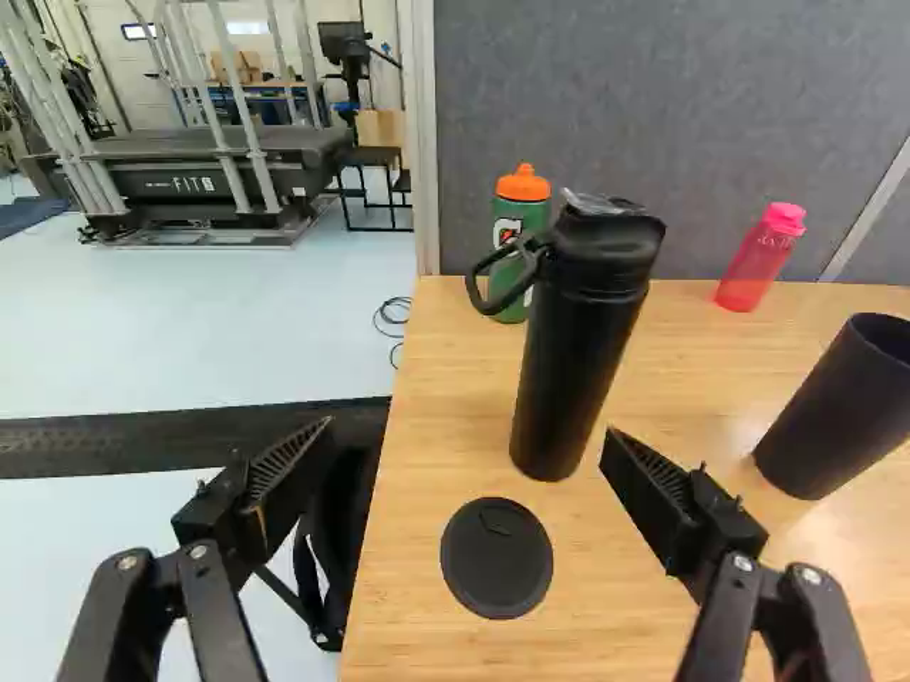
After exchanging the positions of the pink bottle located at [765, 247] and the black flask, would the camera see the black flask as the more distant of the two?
yes
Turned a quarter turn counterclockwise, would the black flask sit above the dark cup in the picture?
no
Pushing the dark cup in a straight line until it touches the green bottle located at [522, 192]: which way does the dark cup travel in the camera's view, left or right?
left
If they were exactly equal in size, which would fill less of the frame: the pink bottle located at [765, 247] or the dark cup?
the pink bottle
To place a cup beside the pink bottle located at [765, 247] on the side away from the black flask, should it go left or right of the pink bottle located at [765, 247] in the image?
right
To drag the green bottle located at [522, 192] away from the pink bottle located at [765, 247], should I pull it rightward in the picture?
no
